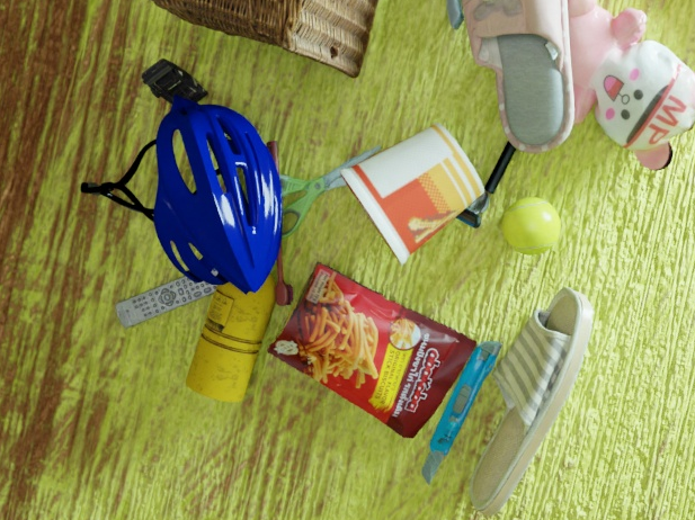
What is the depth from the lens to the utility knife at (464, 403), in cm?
119.6
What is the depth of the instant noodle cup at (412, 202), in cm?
114.4
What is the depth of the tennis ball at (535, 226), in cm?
116.1
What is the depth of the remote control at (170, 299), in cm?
120.9
